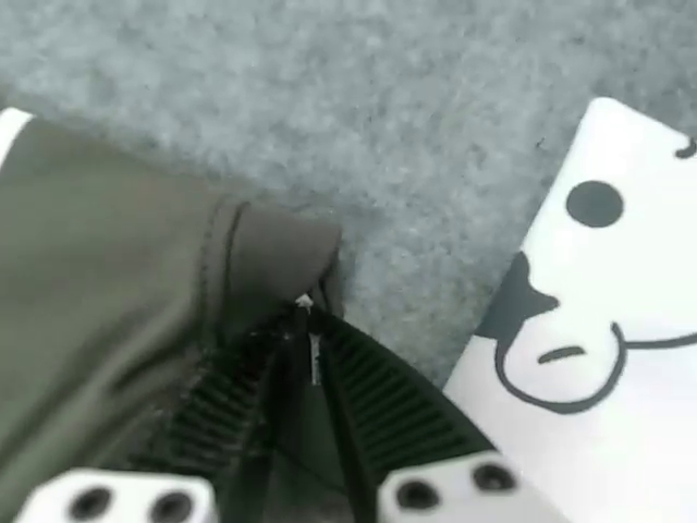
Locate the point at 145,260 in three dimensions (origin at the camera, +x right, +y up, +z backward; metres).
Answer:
(-0.043, -0.001, -0.110)

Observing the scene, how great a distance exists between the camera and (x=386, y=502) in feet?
0.24

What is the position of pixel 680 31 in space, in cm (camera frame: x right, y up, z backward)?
(7.5, 5.0, -10.9)

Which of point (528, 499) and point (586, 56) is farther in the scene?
point (586, 56)

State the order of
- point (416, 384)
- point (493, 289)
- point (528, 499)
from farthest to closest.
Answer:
1. point (493, 289)
2. point (416, 384)
3. point (528, 499)

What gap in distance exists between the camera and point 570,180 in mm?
108

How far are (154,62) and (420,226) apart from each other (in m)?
0.07

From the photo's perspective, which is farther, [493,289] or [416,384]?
[493,289]

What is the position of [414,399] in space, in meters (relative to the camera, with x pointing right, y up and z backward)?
(0.014, -0.028, -0.098)

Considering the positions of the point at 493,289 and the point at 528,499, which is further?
the point at 493,289

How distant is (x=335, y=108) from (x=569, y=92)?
0.05m

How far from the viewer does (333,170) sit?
0.11 meters

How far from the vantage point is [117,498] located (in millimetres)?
70

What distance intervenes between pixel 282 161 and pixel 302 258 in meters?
0.02

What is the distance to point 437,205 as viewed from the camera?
11.7cm

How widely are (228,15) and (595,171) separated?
84mm

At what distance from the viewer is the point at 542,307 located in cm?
11.1

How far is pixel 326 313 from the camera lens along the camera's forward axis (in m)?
0.12

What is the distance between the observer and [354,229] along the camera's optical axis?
0.386 ft

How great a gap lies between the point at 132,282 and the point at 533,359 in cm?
9.2

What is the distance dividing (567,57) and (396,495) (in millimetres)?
96

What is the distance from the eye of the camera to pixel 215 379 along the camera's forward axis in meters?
0.10

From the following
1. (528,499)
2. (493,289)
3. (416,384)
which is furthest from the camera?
(493,289)
